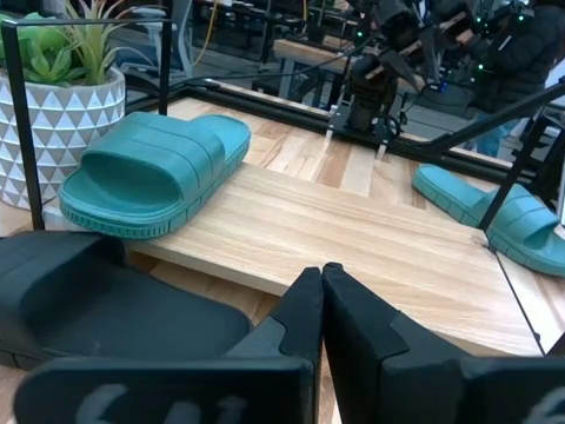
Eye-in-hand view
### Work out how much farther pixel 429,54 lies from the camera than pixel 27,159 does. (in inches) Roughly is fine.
With pixel 27,159 set to zero depth, pixel 429,54 sits at 12 inches.

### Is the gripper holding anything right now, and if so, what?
Nothing that I can see

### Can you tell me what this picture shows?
A black gripper reaches over a wooden surface with a small wooden rack, teal and black slide sandals, and a potted plant, with robotic equipment in the background.

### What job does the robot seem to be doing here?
It seems to be arranging slide sandals on a small wooden rack.

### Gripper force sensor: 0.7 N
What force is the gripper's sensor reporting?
0.7 N

